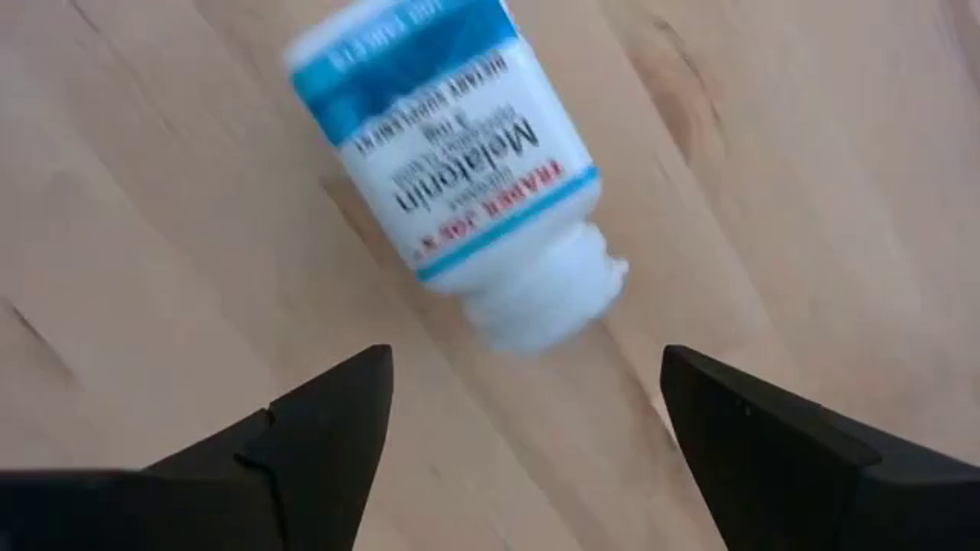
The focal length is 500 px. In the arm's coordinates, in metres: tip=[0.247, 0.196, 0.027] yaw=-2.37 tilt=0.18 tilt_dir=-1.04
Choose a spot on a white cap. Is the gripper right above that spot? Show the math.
White cap: pixel (539, 306)
Where the gripper would land: (532, 356)
Offset right in the image ≈ 0.001 m
Offset up in the image ≈ 0.013 m
Image right, in the arm's axes = (cos(yaw), sin(yaw)) = (cos(-2.37), sin(-2.37)) = (-0.717, -0.697)
Image up, in the arm's axes = (-sin(yaw), cos(yaw)) = (0.697, -0.717)
Move = offset right × image right + offset up × image up = 0.001 × (-0.717, -0.697) + 0.013 × (0.697, -0.717) = (0.008, -0.010) m
New position = tip + move = (0.247, 0.196) + (0.008, -0.010) = (0.255, 0.186) m
Distance to move = √(0.008² + (-0.010)²) = 0.013 m
Lined up (within 0.02 m)? 0.013 < 0.02, so yes
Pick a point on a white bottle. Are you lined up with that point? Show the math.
White bottle: pixel (420, 78)
Where the gripper would land: (532, 356)
Offset right in the image ≈ -0.023 m
Offset up in the image ≈ 0.059 m
Image right, in the arm's axes = (cos(yaw), sin(yaw)) = (cos(-2.37), sin(-2.37)) = (-0.717, -0.697)
Image up, in the arm's axes = (-sin(yaw), cos(yaw)) = (0.697, -0.717)
Move = offset right × image right + offset up × image up = -0.023 × (-0.717, -0.697) + 0.059 × (0.697, -0.717) = (0.058, -0.026) m
New position = tip + move = (0.247, 0.196) + (0.058, -0.026) = (0.305, 0.170) m
Distance to move = √(0.058² + (-0.026)²) = 0.064 m
Lined up (within 0.02 m)? 0.064 ≥ 0.02, so no
